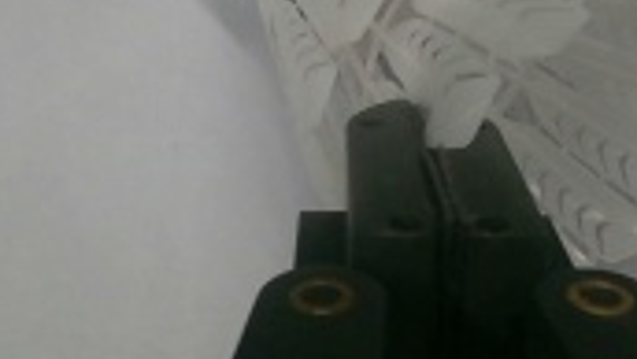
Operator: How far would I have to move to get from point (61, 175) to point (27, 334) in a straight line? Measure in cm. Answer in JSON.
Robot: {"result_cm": 3}
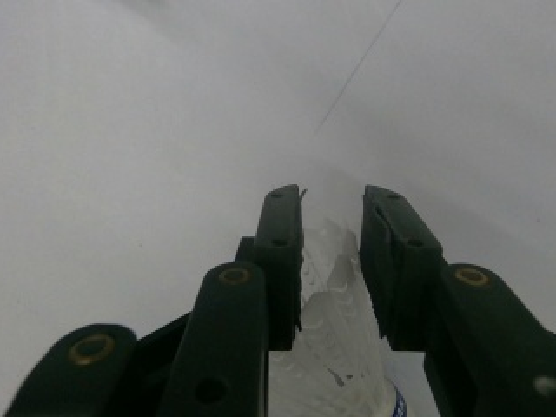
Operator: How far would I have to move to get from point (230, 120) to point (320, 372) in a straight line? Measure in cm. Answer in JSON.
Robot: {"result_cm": 10}
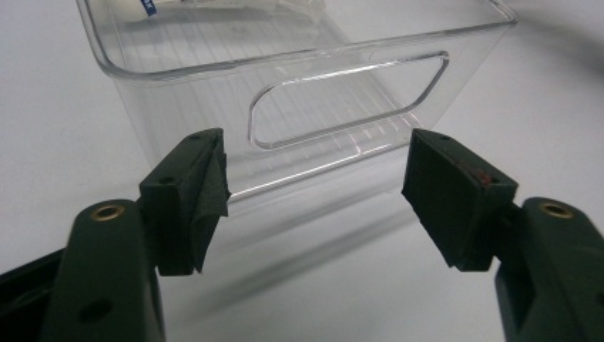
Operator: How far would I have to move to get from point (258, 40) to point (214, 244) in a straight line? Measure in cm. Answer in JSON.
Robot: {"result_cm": 15}
